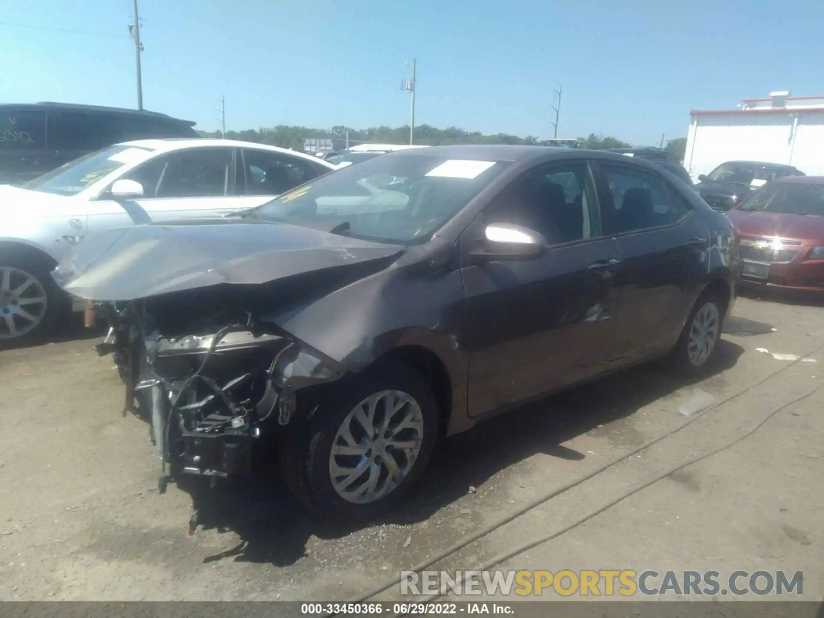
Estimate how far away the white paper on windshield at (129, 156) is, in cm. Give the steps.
Edge pixels: (109, 158), (150, 152)
Physical size ≈ 38.3 cm
Size in pixels = √((150 − 109)² + (158 − 152)²) = 41 px
Focal length ≈ 660 px
Distance = focal length × physical size / size in pixels = 660 × 38.3 / 41 = 616.5 cm
